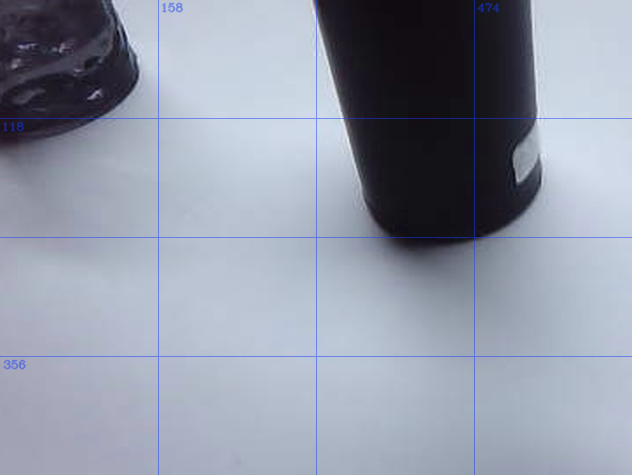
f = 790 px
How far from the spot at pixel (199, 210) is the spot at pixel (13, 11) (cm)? I'd say 11.6 centimetres.
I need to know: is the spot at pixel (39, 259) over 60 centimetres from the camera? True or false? False.
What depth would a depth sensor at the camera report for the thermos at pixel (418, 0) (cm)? That's 20.5 centimetres.
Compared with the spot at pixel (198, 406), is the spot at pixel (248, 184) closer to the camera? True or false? False.
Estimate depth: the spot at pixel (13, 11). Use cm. The camera is 33.8 centimetres from the spot at pixel (13, 11).
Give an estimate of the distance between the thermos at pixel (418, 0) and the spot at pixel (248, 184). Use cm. Somewhere around 12.8 centimetres.
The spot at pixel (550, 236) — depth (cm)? Roughly 25.5 centimetres.
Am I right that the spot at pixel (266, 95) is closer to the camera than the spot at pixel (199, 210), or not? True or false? False.
